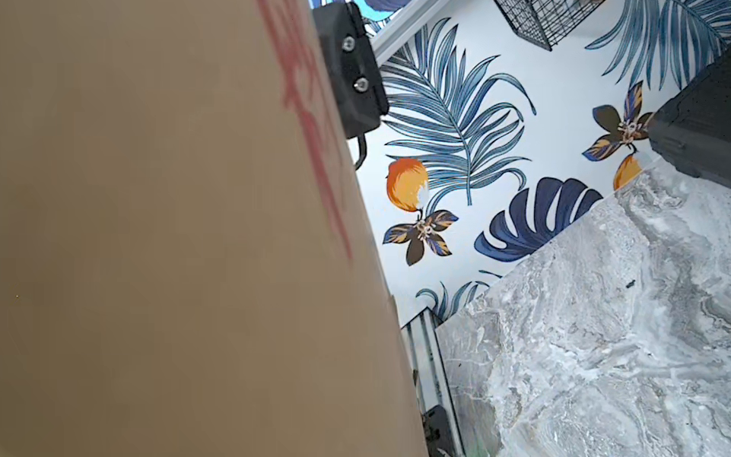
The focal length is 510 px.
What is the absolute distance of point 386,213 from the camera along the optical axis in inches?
32.68

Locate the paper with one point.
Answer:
(49, 126)

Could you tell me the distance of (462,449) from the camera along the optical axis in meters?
0.663

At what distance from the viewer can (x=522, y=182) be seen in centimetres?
81.7

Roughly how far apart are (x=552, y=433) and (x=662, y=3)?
0.578m

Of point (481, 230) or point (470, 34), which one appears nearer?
point (470, 34)

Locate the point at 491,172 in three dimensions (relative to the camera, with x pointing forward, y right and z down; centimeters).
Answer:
(80.7, 20.4, -8.4)

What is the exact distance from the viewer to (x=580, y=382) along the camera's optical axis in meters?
0.598

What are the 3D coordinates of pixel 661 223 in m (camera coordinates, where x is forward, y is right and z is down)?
(0.665, 0.403, -0.006)

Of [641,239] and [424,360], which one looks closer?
[641,239]

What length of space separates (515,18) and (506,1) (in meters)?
0.037

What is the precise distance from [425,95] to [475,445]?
45.7cm

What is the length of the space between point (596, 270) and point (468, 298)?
265 mm

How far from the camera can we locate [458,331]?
2.697 ft

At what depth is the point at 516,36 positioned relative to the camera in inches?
28.19

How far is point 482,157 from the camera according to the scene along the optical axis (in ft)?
2.604

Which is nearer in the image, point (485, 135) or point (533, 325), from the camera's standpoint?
point (533, 325)

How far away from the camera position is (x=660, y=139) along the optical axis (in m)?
0.675
